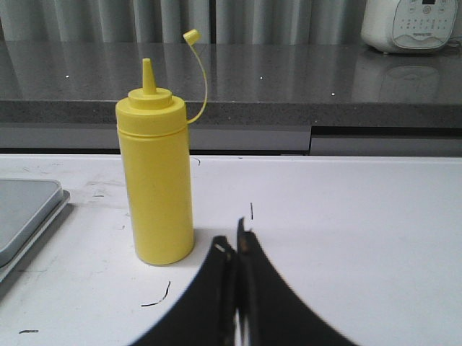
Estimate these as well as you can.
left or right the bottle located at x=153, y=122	left
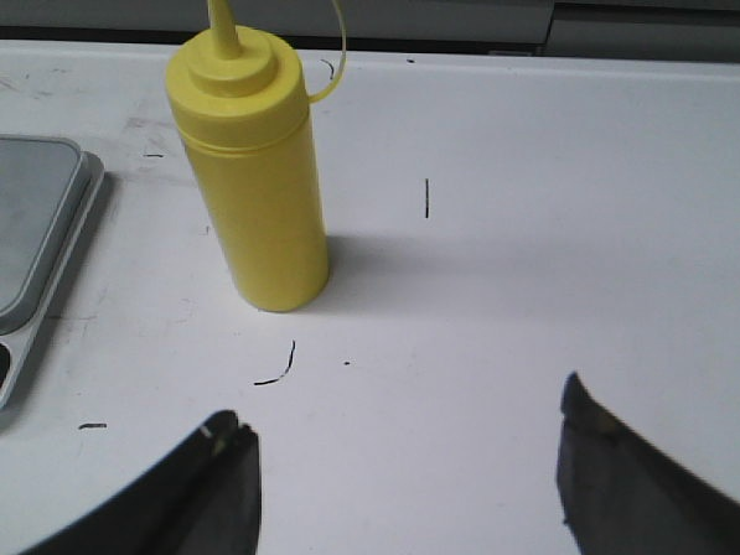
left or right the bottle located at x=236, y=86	left
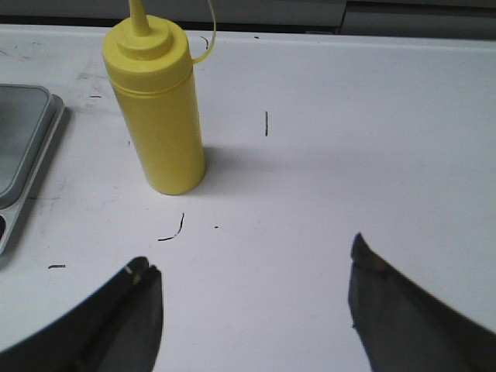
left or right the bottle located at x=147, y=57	left
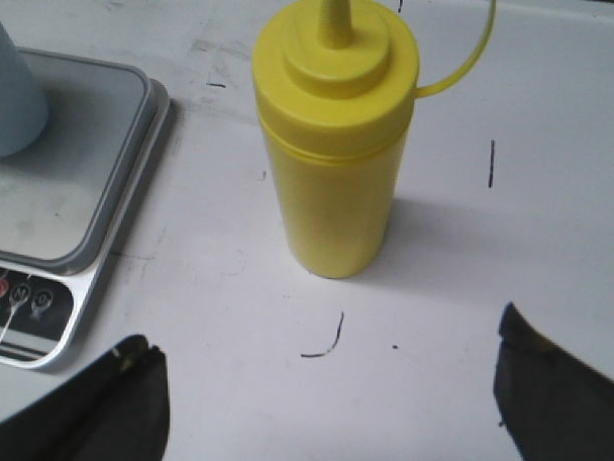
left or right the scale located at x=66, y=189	left
